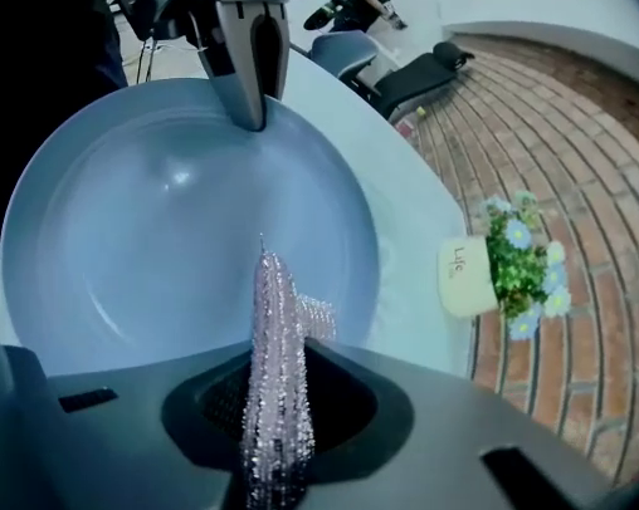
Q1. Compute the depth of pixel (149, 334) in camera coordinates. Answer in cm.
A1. ~7.9 cm.

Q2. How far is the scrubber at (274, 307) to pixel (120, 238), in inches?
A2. ~4.1 in.

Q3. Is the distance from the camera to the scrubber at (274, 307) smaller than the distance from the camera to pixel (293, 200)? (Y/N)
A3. Y.

